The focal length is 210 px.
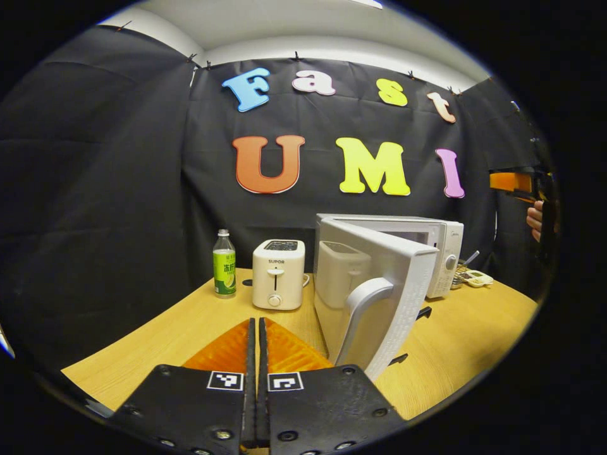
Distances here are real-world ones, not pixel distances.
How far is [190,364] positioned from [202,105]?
1.060m

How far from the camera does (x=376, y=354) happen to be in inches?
5.37

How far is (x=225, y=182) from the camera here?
75.9 centimetres

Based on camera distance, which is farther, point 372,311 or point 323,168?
point 323,168

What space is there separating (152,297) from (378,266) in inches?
31.62

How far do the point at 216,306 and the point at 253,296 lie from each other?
3.80 inches

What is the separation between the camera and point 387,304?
14.4cm

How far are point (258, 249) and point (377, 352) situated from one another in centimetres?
38.0

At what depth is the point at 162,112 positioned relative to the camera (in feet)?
1.798

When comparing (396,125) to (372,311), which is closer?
(372,311)

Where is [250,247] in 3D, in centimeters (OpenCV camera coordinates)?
(-21.5, 9.2, 79.3)

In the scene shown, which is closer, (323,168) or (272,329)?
(272,329)

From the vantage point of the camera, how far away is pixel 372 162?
82.7cm

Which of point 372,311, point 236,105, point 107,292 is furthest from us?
point 236,105

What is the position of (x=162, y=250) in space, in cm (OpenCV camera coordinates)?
(-53.5, 10.1, 63.1)

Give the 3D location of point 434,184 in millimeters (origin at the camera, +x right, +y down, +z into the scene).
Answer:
(645, -228, 807)

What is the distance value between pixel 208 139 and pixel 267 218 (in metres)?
0.478

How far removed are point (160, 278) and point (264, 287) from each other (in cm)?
50.5

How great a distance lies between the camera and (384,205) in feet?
2.741

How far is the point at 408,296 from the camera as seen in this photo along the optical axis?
0.131m

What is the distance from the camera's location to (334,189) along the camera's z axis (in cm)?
82.2

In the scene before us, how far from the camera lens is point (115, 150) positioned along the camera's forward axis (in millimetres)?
405

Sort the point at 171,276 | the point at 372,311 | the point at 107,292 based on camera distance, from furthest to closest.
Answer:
the point at 171,276 → the point at 107,292 → the point at 372,311
